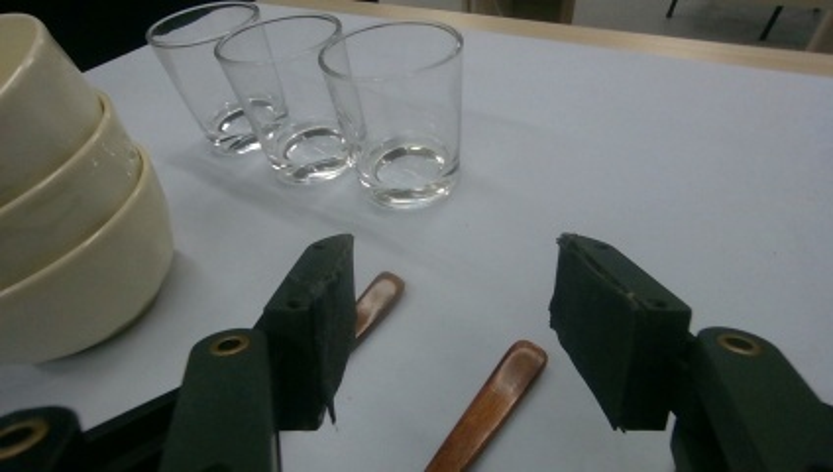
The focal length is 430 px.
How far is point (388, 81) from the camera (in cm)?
19.2
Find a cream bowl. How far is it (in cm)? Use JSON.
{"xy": [79, 299], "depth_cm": 17.4}
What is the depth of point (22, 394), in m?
0.20
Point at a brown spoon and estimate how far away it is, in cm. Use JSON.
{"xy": [521, 364], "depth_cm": 17.4}
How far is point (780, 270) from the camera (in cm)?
19.8
